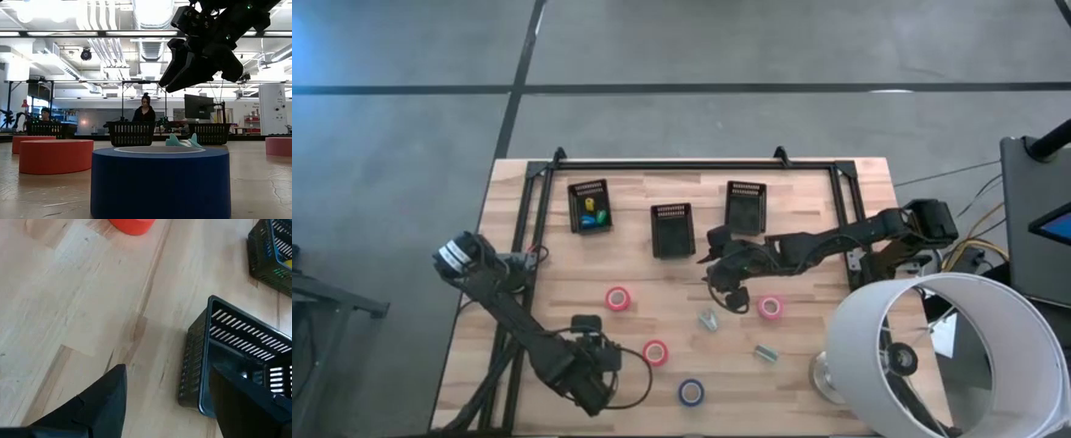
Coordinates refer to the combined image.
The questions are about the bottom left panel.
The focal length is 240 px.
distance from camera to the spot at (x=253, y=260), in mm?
373 mm
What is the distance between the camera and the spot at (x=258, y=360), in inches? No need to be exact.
12 in
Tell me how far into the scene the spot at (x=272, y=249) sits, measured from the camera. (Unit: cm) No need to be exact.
33 cm
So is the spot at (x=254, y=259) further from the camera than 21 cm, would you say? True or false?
True
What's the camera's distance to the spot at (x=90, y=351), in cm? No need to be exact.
21 cm
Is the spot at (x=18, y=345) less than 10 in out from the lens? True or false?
True
